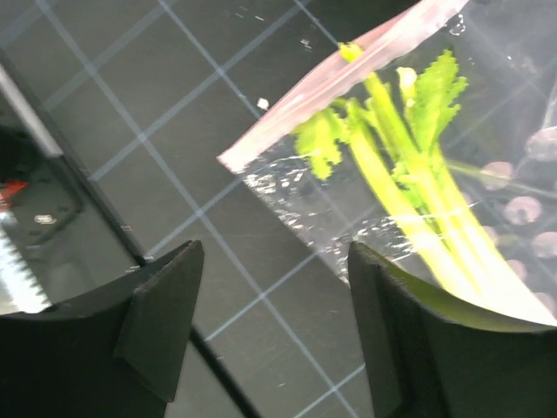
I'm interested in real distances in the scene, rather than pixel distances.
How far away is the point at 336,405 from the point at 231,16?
40.2 cm

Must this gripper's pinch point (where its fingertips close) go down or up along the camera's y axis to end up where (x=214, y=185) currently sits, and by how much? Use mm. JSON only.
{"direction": "up", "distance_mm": 42}

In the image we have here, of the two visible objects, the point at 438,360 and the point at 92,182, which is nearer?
the point at 438,360

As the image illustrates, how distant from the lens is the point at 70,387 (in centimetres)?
6.0

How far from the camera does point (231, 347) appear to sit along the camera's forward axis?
1.079 ft

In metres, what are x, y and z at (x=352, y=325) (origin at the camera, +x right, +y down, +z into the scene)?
(0.067, 0.109, 0.317)

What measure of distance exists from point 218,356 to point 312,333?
0.094 metres

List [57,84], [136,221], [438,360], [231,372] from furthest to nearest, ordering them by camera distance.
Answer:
[57,84], [136,221], [231,372], [438,360]

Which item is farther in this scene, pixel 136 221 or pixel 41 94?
pixel 41 94

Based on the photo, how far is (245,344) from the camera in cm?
32.7

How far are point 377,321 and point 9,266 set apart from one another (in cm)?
41.4

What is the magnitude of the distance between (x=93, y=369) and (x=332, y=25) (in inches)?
14.38

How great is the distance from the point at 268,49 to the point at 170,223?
0.206 meters

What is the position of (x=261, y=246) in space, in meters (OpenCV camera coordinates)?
(-0.018, 0.037, 0.334)

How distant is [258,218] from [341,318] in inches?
4.87

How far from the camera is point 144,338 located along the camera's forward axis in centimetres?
8.6

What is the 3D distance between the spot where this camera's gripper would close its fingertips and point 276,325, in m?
0.199

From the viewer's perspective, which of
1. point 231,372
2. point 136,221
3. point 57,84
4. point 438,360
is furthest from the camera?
point 57,84

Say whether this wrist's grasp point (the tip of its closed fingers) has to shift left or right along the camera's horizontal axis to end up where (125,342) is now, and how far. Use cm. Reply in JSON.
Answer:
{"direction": "left", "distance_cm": 3.2}

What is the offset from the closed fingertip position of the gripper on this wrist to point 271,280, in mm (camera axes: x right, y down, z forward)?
(-6, 52, 180)

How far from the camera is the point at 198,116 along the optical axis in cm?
35.4

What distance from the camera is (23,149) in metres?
0.358

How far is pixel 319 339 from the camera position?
0.319 metres

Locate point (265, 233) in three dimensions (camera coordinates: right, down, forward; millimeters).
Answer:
(-14, 25, 334)

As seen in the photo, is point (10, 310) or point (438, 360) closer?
point (438, 360)

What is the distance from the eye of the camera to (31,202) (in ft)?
1.180

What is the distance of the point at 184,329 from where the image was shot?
0.400 feet
